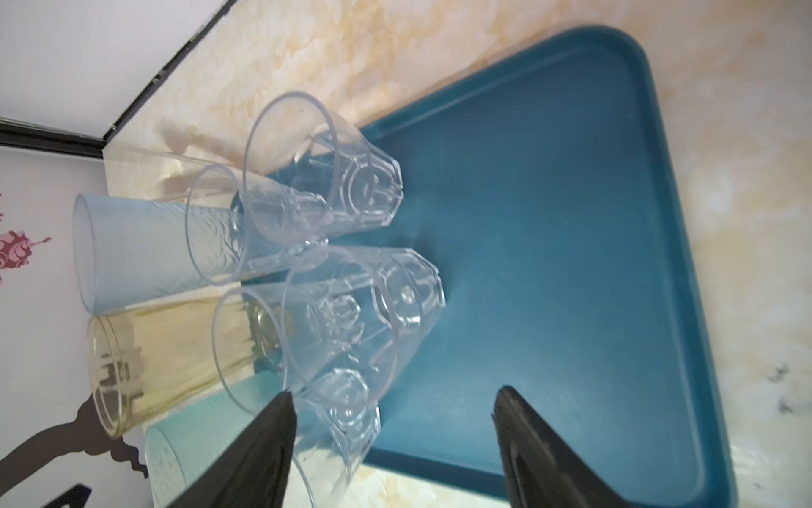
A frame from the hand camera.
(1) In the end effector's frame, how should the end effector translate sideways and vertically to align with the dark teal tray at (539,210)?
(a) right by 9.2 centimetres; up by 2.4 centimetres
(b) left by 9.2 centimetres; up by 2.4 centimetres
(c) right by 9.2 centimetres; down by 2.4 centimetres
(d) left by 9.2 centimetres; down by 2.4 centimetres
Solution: a
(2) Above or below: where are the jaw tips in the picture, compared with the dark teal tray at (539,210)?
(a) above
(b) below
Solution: b
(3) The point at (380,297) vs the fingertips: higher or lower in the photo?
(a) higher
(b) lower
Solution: a
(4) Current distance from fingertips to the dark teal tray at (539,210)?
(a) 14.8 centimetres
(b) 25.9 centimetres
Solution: a
